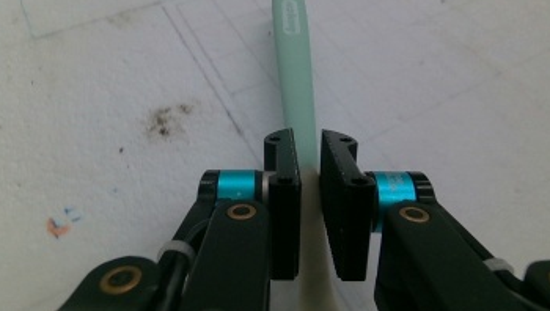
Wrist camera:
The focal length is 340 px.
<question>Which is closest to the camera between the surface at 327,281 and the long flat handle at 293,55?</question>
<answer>The surface at 327,281</answer>
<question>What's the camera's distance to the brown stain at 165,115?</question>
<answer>Around 142 mm</answer>
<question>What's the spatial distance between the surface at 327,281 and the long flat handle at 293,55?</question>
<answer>Around 86 mm</answer>
